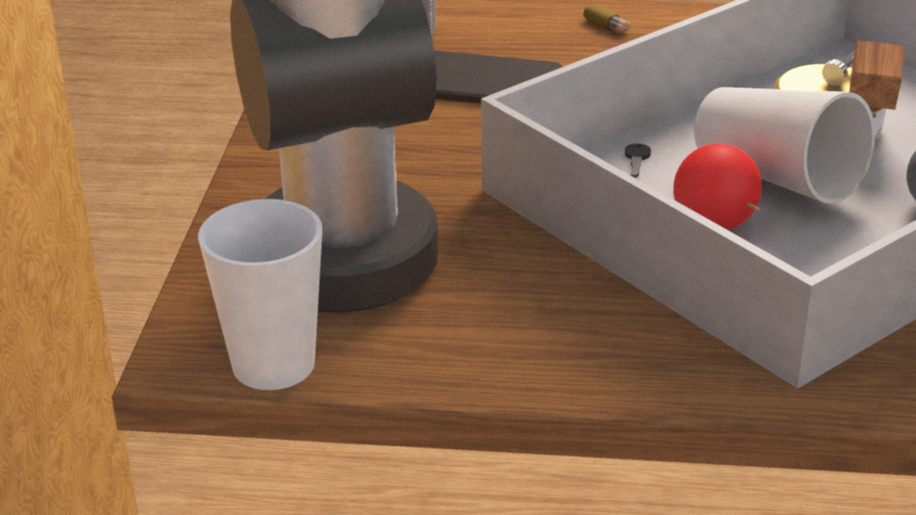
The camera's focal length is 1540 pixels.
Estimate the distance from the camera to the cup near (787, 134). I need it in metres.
about 1.05 m
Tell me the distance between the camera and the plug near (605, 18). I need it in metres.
about 1.34 m
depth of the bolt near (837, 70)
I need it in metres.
about 1.16 m
